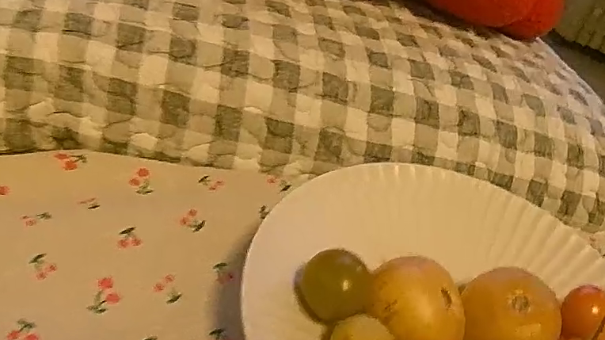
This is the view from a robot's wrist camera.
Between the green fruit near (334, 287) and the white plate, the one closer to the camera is the green fruit.
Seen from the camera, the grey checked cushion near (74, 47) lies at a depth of 0.280m.
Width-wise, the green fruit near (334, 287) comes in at 0.028m.
